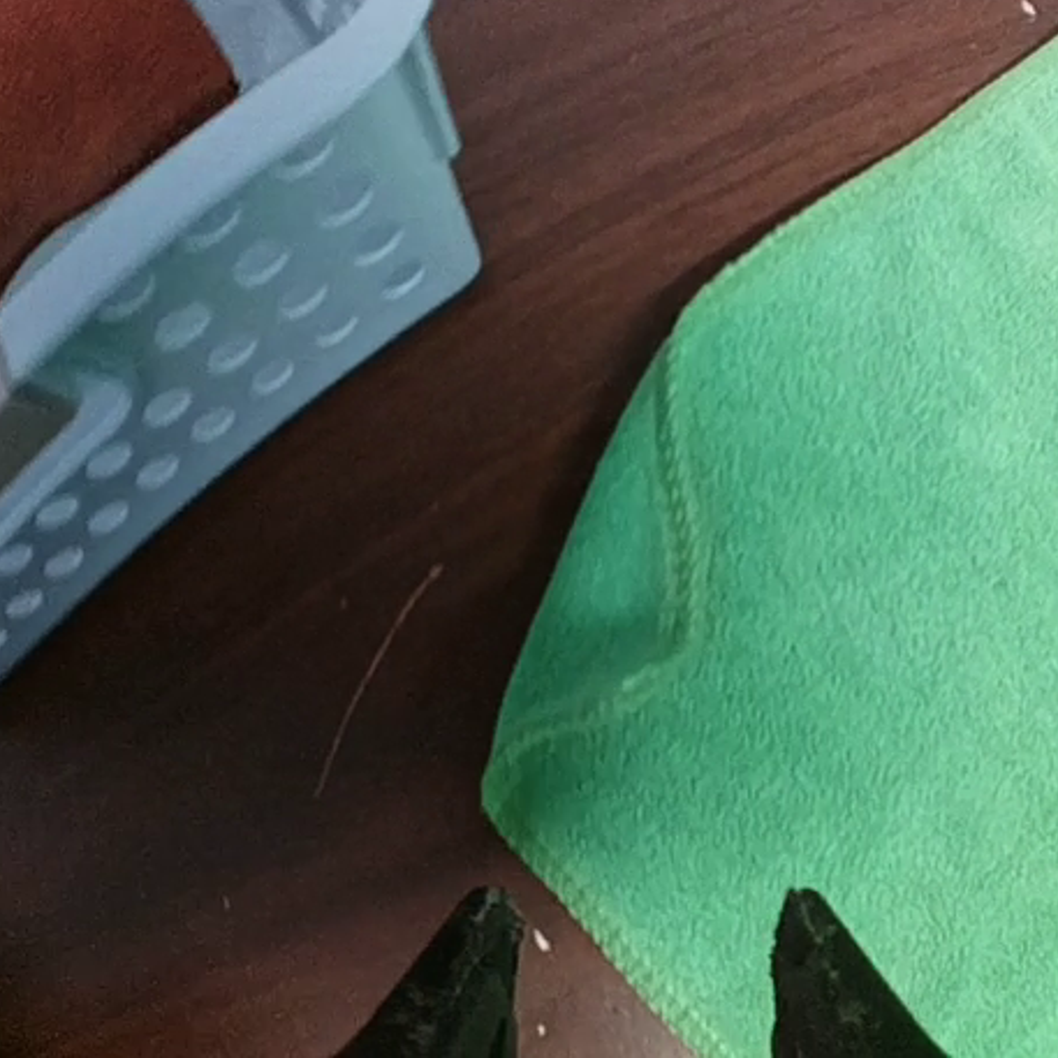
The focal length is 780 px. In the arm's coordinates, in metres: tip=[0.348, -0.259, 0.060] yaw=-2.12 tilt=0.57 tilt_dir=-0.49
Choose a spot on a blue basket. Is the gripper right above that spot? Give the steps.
Blue basket: at (269, 272)
Where the gripper would land: (651, 840)
Gap right in the image ≈ -0.054 m
Gap up in the image ≈ 0.090 m
Image right, in the arm's axes = (cos(yaw), sin(yaw)) = (cos(-2.12), sin(-2.12)) = (-0.522, -0.853)
Image up, in the arm's axes = (-sin(yaw), cos(yaw)) = (0.853, -0.522)
Move = gap right * image right + gap up * image up = -0.054 * (-0.522, -0.853) + 0.090 * (0.853, -0.522) = (0.105, -0.001) m
Goal = tip + move = (0.348, -0.259) + (0.105, -0.001) = (0.453, -0.260) m
Length of the move = sqrt(0.105^2 + (-0.001)^2) = 0.105 m
Lined up (within 0.02 m)? 0.105 >= 0.02, so no
